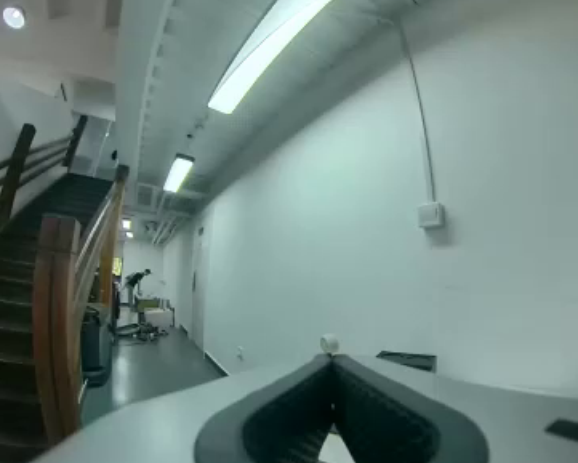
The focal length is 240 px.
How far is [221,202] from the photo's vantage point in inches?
127.80

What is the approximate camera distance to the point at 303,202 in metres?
1.57

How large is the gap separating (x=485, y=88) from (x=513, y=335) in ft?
2.90

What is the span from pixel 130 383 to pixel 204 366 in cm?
97.9

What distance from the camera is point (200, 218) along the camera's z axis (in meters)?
4.29

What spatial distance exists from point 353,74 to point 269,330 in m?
1.85

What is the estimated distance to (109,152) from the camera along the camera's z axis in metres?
3.38

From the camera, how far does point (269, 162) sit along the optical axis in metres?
2.12

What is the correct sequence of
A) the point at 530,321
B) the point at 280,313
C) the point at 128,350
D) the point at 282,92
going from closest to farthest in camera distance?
the point at 530,321
the point at 280,313
the point at 282,92
the point at 128,350

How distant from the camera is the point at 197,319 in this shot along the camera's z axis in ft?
12.34

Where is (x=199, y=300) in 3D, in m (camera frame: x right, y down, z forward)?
(-1.438, 1.082, 3.745)

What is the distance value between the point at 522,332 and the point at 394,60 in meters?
1.36

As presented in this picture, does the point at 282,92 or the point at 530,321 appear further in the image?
the point at 282,92

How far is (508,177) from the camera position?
583mm

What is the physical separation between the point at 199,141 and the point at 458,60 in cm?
274.6

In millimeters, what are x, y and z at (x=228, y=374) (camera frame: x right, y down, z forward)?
(-693, 1528, 2407)

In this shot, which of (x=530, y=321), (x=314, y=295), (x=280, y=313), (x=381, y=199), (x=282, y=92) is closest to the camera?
(x=530, y=321)

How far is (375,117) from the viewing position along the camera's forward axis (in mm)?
1121

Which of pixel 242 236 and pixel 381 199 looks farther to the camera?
pixel 242 236

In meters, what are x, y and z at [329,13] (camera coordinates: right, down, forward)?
(0.189, -1.300, 1.142)

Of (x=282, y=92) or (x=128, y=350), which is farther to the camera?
(x=128, y=350)

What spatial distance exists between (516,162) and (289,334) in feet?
4.92

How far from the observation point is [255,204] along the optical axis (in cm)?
225.1
